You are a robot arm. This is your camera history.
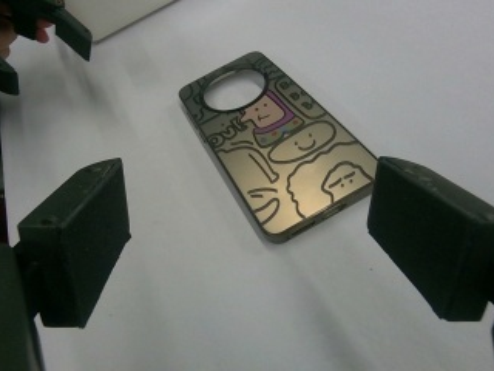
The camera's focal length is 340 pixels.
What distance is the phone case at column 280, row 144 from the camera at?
around 22 cm
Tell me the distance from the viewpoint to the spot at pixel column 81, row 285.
around 7 cm
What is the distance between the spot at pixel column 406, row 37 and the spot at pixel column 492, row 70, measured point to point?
around 7 cm
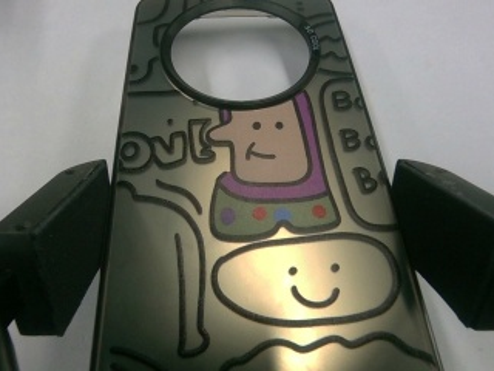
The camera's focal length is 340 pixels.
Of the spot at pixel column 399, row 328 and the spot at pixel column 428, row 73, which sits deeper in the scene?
the spot at pixel column 428, row 73
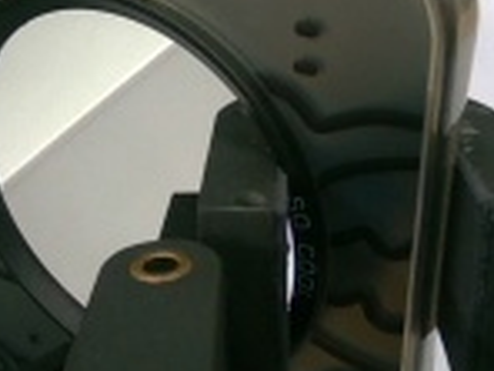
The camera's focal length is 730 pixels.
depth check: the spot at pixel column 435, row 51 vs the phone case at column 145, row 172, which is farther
the phone case at column 145, row 172
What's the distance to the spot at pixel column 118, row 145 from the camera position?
around 28 cm
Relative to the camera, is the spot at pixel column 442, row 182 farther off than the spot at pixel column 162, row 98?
no
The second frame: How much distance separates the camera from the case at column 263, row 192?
around 8 cm
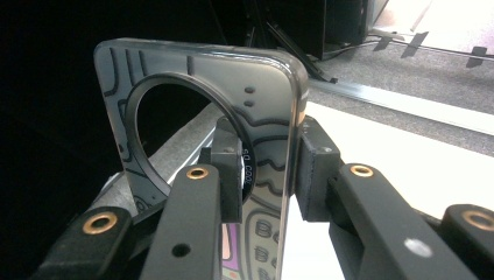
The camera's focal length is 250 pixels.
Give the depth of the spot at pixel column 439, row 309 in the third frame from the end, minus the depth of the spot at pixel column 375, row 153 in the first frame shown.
-12 cm
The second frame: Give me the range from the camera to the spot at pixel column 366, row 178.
around 9 cm
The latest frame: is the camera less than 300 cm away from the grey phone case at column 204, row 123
yes
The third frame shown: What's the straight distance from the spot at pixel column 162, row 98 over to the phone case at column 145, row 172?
around 3 cm
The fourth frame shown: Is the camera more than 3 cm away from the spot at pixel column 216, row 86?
yes
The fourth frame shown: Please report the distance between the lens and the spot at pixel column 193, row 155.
around 115 cm
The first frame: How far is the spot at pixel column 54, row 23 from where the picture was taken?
around 27 cm
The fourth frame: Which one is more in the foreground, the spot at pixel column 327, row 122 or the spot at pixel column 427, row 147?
the spot at pixel column 427, row 147
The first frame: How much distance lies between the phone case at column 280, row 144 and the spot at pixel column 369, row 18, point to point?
around 16 cm
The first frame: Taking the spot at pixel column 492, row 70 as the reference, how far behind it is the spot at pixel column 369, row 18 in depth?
around 7 cm
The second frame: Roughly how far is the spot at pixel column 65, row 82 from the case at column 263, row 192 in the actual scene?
around 10 cm
